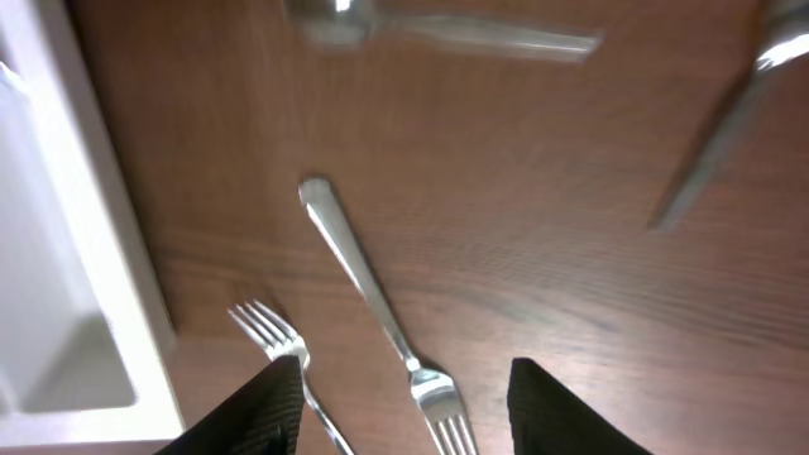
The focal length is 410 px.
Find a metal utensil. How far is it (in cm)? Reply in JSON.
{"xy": [338, 23], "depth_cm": 19.3}
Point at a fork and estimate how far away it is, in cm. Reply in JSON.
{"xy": [434, 391], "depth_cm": 24.3}
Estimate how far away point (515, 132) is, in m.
0.199
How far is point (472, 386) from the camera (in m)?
0.240
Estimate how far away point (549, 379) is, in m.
0.079
